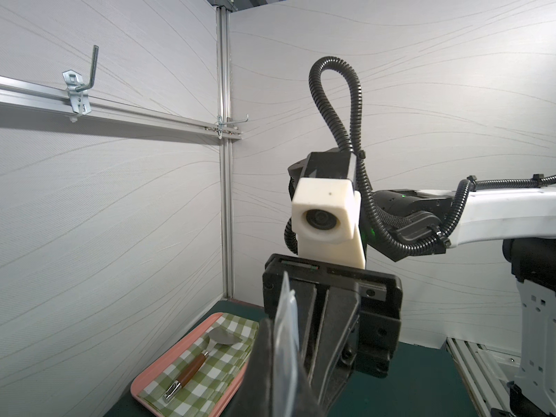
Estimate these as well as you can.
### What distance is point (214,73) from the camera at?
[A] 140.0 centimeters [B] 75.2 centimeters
B

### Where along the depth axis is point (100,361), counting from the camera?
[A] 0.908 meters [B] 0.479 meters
B

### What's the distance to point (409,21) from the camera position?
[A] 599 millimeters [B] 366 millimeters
A

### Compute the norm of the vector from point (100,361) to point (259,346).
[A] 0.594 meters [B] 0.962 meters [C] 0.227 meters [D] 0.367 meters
A

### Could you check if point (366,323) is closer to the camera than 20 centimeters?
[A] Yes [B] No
A

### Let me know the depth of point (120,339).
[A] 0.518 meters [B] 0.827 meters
A

